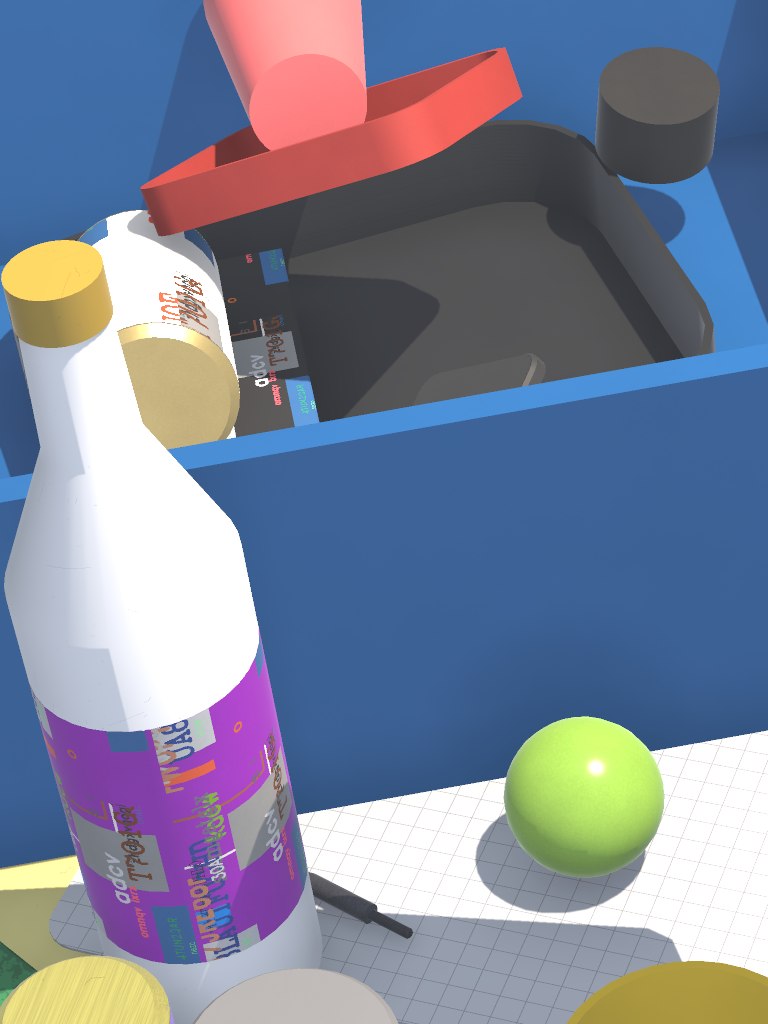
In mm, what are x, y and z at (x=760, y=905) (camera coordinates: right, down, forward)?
(132, 138, 1052)

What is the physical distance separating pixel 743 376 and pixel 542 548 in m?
0.095

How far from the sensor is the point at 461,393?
119.3 cm

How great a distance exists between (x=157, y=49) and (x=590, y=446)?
1.350 feet

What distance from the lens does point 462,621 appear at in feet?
3.488

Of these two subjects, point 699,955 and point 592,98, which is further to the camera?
point 592,98

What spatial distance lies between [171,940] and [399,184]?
0.476 metres

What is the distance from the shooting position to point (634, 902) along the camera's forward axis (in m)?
1.060

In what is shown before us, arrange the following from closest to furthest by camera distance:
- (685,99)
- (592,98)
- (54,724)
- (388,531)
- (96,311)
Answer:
(96,311) < (54,724) < (388,531) < (685,99) < (592,98)

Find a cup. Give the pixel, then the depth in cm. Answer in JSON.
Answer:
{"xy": [293, 64], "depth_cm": 122.1}

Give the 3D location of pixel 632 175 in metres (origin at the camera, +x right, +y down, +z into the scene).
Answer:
(0.109, -0.148, 1.317)

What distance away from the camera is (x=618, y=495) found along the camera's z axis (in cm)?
103.5

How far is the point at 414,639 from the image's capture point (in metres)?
1.066

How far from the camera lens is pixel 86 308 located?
86.7cm

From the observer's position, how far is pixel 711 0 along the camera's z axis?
1.365m

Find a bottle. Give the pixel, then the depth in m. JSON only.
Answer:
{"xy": [147, 666], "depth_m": 0.923}

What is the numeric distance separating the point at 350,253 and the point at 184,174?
142mm

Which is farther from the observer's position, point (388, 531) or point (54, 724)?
point (388, 531)

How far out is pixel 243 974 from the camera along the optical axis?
1.019 metres
